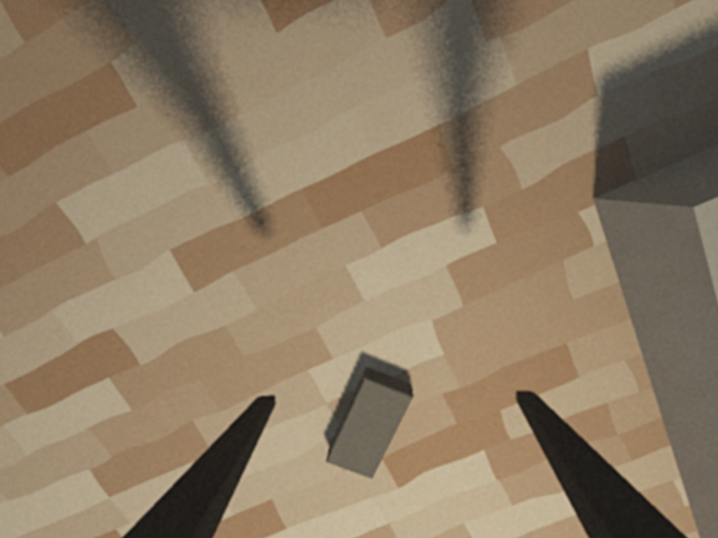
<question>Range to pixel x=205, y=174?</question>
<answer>Roughly 7.3 inches.</answer>
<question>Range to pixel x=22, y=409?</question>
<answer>Roughly 8.5 inches.</answer>
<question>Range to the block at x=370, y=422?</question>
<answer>Roughly 7.5 inches.</answer>
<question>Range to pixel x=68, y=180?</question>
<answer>Roughly 7.4 inches.</answer>
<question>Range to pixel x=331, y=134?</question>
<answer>Roughly 7.0 inches.</answer>
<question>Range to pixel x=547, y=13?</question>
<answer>Roughly 6.3 inches.</answer>
